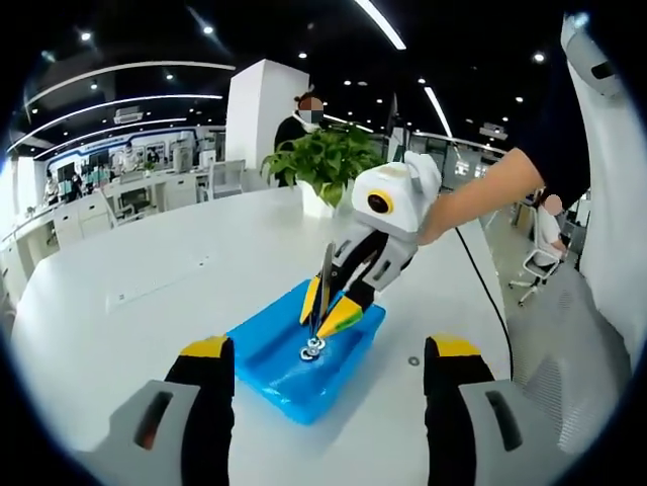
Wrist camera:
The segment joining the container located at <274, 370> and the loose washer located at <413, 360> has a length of 17.4 cm.
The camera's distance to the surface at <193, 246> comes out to 47.9 cm.
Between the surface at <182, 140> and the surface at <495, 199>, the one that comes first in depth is the surface at <495, 199>.
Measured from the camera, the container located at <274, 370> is 21.1 cm away.
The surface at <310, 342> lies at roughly 25.4 cm from the camera.
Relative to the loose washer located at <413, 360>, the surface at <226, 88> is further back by 308.0 cm.
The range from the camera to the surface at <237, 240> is 53.3 cm.
